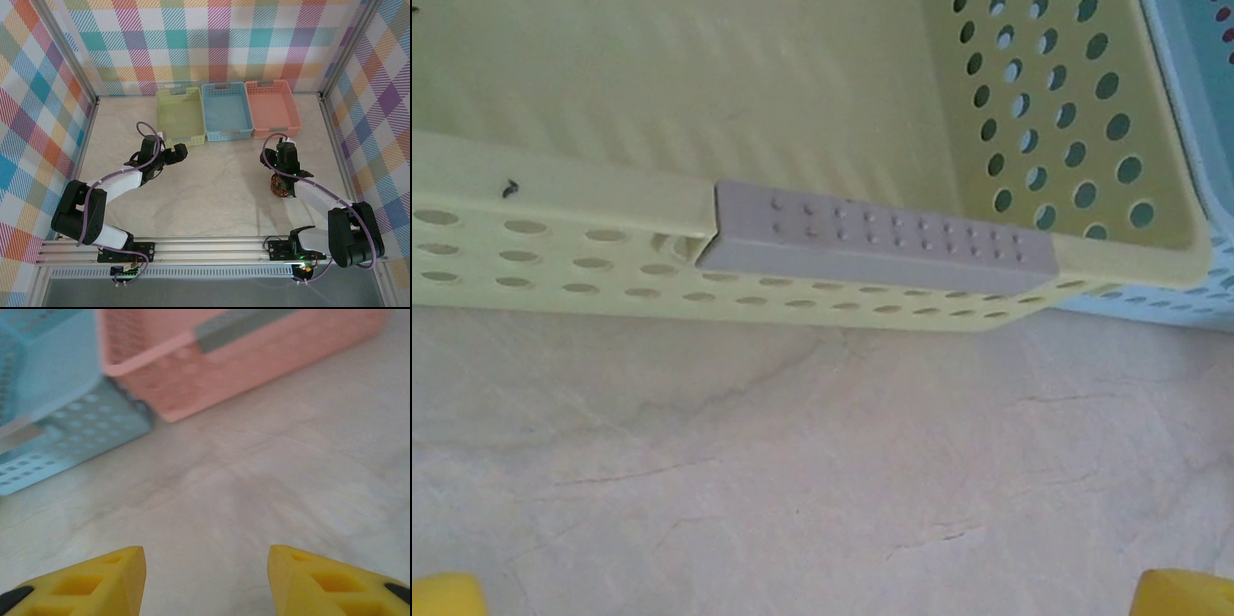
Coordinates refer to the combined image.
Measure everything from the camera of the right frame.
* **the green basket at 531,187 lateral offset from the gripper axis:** left 40mm
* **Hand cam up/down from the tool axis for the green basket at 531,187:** up
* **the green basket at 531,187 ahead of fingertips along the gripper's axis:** 26mm
